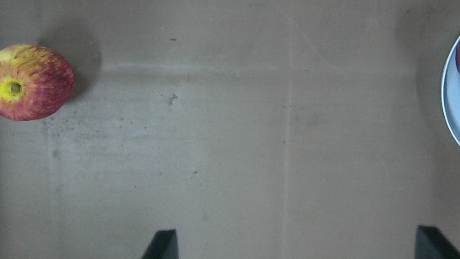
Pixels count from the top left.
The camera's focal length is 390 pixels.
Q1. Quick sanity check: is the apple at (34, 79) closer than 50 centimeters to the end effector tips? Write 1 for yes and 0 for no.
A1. 1

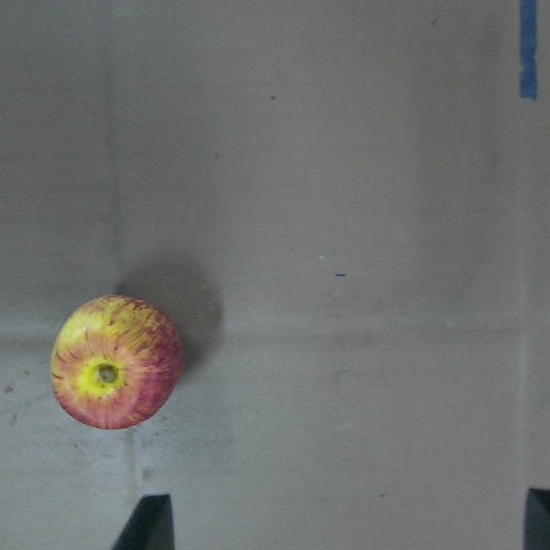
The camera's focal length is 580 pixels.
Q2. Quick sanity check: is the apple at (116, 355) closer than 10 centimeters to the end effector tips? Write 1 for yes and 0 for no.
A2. 0

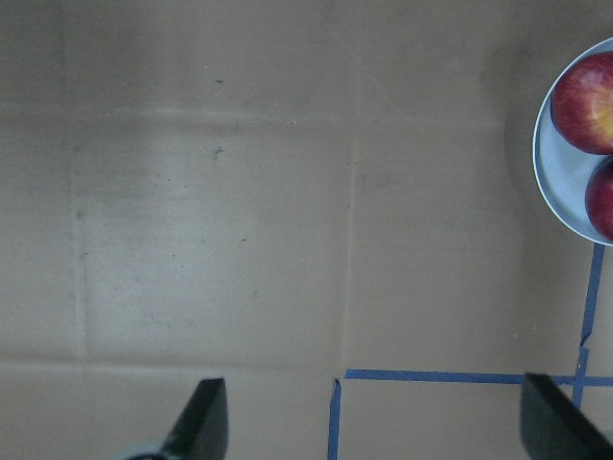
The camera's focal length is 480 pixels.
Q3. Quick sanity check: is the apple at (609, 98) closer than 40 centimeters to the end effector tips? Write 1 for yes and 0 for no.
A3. 1

